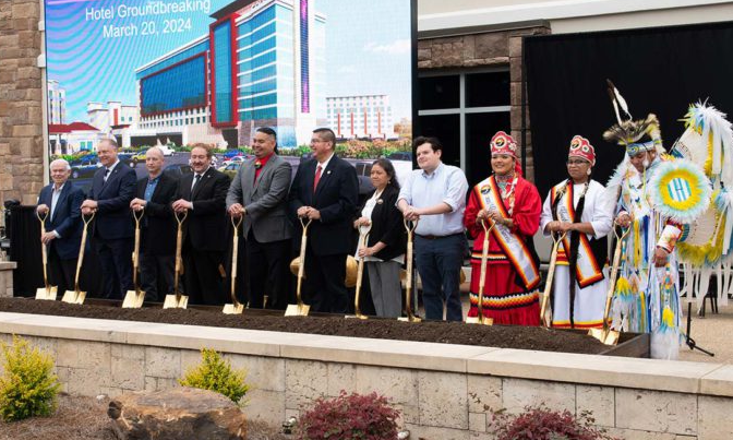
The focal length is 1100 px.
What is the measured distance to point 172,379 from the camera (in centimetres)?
700

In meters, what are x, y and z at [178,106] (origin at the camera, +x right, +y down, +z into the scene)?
(-2.24, -1.35, 13.09)

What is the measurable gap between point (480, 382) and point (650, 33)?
6740mm

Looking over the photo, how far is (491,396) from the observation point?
5.83 metres

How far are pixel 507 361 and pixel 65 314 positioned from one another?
14.8 ft

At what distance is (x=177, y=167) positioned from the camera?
12834mm

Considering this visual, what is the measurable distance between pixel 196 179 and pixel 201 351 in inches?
143

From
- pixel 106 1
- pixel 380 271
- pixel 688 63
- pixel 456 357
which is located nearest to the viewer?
pixel 456 357

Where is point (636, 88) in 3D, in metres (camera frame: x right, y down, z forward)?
(2.86, -1.39, 11.61)

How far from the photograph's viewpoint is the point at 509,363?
5.74 m

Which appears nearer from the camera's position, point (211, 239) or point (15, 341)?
point (15, 341)

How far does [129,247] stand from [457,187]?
3701mm

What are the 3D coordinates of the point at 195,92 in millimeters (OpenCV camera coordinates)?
(-2006, -1500, 12898)

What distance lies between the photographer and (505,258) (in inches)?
316

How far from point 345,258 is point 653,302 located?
2.91m

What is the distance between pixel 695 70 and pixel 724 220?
3059 mm

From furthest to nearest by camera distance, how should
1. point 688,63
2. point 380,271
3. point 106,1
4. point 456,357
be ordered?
1. point 106,1
2. point 688,63
3. point 380,271
4. point 456,357

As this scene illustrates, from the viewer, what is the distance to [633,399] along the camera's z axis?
543 centimetres

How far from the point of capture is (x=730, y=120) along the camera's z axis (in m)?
11.1

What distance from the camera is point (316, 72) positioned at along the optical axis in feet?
38.1

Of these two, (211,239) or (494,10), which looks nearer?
(211,239)

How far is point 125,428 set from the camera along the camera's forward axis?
19.6 feet

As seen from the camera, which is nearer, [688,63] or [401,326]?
[401,326]
